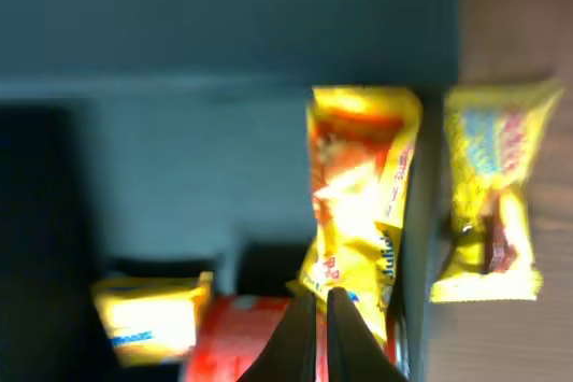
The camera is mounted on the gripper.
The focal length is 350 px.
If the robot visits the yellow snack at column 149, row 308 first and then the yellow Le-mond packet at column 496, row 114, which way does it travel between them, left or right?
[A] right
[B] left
[A]
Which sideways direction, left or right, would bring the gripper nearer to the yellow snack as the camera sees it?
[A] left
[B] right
[A]
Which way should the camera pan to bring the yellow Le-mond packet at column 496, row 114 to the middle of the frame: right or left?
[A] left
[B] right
[B]
